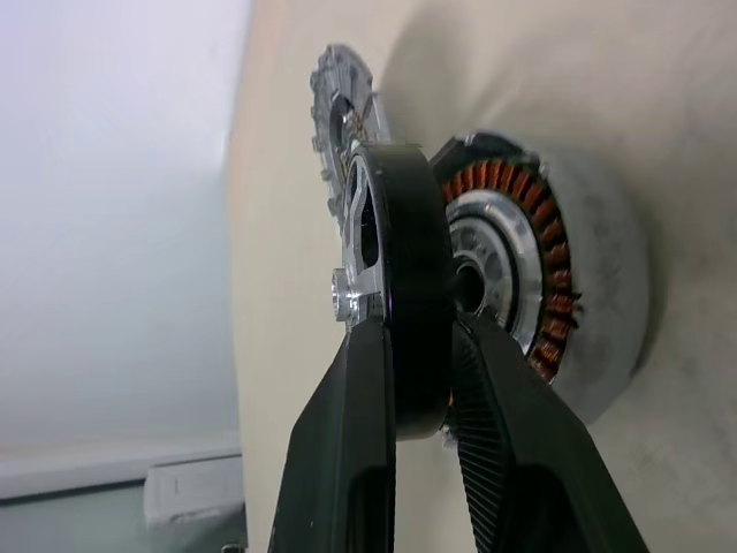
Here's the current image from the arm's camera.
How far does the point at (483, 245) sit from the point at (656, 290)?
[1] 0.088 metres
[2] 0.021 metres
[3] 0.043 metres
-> [3]
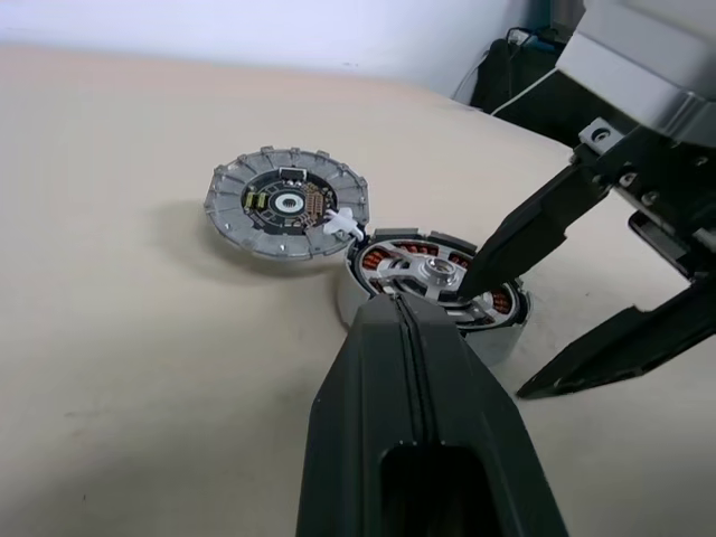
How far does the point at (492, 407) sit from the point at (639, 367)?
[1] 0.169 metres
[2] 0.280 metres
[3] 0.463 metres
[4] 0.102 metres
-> [4]
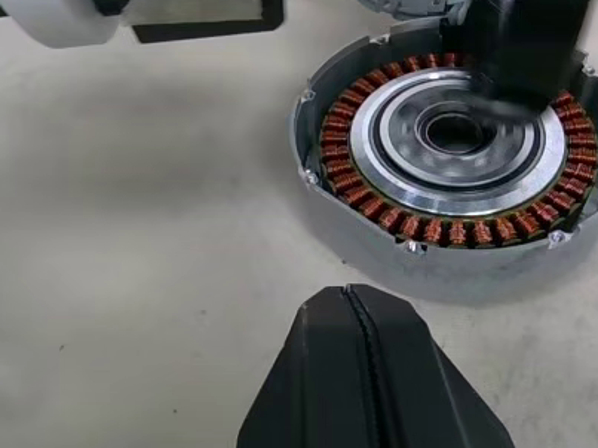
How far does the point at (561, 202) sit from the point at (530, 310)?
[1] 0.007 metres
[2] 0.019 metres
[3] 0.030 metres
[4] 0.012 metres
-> [3]
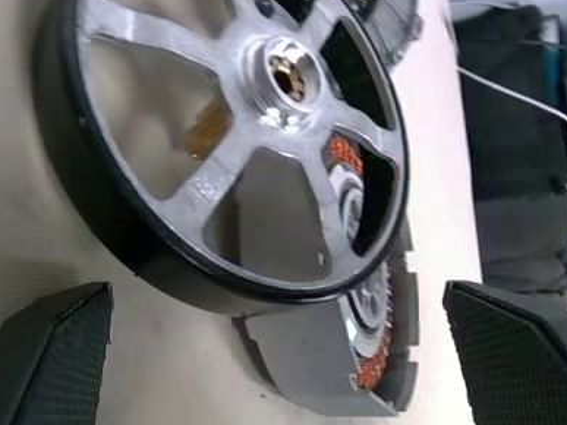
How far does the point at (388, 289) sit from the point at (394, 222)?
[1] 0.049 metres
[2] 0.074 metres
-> [2]
